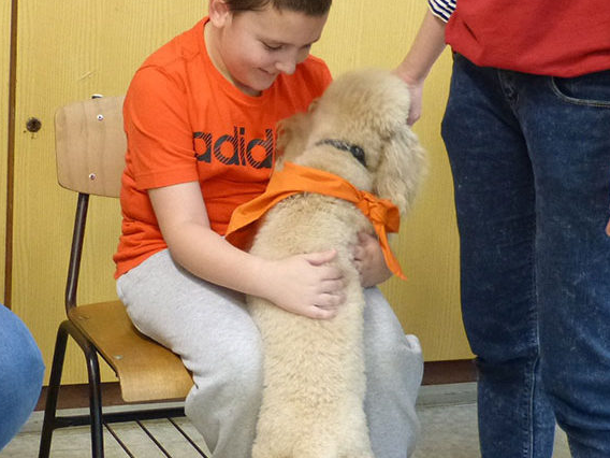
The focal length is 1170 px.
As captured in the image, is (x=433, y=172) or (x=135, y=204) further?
(x=433, y=172)

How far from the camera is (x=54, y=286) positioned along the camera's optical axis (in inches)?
103

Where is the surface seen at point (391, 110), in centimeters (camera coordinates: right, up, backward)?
(14, 19, -186)

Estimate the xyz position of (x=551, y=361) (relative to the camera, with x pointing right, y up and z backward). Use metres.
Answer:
(0.36, -0.19, -1.72)

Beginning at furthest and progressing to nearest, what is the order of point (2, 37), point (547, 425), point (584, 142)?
1. point (2, 37)
2. point (547, 425)
3. point (584, 142)

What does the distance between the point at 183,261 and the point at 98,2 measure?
2.75 ft

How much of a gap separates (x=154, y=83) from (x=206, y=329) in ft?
1.46

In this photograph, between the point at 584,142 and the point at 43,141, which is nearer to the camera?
the point at 584,142

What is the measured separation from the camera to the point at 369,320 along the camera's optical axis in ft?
6.35

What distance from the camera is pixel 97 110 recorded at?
2.13m

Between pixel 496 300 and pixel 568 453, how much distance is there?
3.54ft

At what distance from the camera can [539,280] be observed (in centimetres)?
171

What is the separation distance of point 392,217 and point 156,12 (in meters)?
0.92

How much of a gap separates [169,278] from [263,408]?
12.1 inches

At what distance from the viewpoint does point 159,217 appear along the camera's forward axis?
195 cm

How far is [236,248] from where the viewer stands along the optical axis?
1885 mm

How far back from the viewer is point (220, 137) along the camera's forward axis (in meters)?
1.99

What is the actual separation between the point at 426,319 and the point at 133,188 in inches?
45.8

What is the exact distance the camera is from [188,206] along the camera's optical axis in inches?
75.3

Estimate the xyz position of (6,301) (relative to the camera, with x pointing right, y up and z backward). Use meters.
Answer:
(-0.67, -0.16, -2.60)

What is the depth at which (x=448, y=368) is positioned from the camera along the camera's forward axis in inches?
123

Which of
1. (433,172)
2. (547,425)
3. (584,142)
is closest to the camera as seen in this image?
(584,142)

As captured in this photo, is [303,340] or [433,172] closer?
[303,340]
